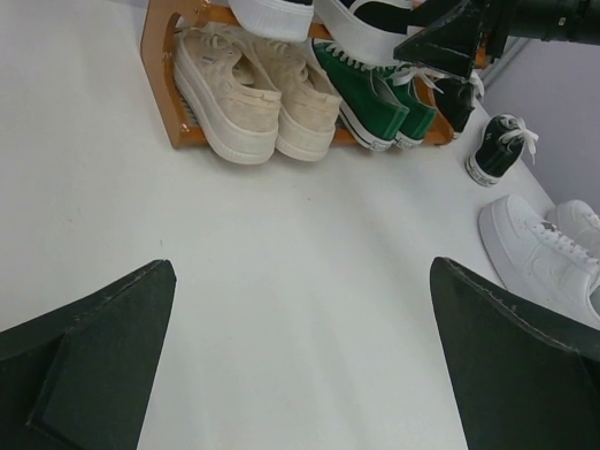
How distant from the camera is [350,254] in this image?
549mm

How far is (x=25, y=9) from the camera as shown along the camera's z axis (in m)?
0.56

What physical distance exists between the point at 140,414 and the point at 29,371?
57 millimetres

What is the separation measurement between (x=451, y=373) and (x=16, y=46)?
0.60m

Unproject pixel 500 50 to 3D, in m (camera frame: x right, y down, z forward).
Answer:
(0.186, -0.162, 0.411)

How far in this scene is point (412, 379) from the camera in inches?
18.95

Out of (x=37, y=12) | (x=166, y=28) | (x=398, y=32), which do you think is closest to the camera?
(x=398, y=32)

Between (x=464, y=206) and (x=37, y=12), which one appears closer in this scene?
(x=37, y=12)

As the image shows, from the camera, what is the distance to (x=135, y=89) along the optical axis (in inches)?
22.04

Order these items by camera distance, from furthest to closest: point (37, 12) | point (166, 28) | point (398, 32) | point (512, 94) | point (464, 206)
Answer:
1. point (512, 94)
2. point (464, 206)
3. point (37, 12)
4. point (166, 28)
5. point (398, 32)

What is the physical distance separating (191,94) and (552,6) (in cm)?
38.2

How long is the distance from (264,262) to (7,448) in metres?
0.42

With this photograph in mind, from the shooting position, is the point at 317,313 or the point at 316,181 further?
the point at 316,181

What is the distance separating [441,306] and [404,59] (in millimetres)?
373

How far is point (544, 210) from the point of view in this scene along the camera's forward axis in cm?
82.5

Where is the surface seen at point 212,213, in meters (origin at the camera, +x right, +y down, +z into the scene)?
(-0.097, -0.013, 0.498)

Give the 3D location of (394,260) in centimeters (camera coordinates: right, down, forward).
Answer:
(12.1, 4.5, 57.6)

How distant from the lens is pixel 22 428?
0.07 meters

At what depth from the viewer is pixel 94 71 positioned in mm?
548

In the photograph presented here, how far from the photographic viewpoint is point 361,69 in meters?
0.66

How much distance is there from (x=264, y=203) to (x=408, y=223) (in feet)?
0.71

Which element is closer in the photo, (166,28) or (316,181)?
(166,28)

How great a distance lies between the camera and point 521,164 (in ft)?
2.95
